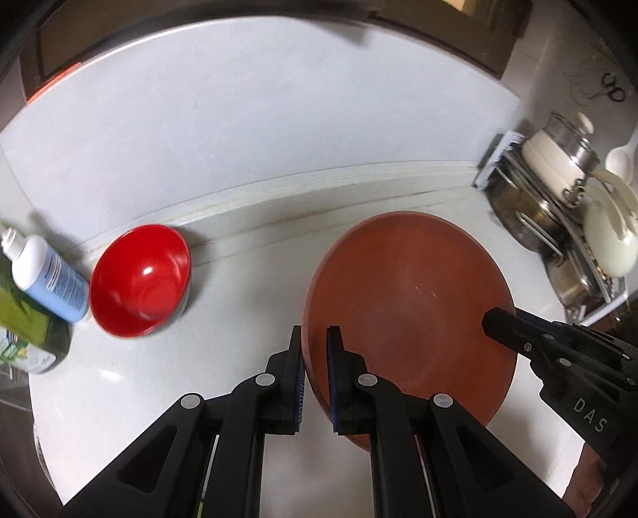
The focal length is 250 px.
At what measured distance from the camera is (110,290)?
182mm

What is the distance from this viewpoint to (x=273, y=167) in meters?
0.242

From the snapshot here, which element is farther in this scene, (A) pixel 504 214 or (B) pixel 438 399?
(A) pixel 504 214

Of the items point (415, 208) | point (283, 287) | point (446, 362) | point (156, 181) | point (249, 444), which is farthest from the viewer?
point (415, 208)

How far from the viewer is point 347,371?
7.7 centimetres

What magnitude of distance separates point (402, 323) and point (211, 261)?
0.213m

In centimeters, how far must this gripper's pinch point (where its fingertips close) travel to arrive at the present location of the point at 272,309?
11.9

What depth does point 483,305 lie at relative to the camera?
120mm

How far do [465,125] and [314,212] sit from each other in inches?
11.11

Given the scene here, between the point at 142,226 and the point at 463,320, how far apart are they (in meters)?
0.283

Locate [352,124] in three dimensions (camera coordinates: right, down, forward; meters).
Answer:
(0.039, -0.159, 0.231)

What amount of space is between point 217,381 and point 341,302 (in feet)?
0.492

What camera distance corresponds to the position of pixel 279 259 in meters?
0.272

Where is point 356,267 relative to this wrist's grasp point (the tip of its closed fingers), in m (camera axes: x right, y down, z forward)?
(0.022, -0.037, 0.002)

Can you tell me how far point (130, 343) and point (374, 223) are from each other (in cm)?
25.8

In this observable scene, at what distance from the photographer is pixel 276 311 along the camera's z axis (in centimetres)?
24.0

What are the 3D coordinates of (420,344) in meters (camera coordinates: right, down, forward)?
(0.063, 0.044, 0.135)

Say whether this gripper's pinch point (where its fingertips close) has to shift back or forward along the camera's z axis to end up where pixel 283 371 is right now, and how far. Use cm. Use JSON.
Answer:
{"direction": "back", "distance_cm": 4.8}

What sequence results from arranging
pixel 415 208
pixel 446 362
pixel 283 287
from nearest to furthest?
pixel 446 362 < pixel 283 287 < pixel 415 208

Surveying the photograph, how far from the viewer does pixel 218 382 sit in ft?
0.641

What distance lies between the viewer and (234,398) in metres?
0.064

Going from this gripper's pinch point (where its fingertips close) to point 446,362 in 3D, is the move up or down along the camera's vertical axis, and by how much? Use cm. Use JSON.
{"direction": "down", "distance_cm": 2.1}

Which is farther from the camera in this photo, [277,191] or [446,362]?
[277,191]

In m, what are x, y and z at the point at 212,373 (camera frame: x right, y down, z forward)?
(-0.096, 0.095, 0.199)

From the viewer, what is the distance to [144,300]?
20.9 cm

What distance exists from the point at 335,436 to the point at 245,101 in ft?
0.994

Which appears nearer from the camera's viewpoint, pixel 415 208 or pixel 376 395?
pixel 376 395
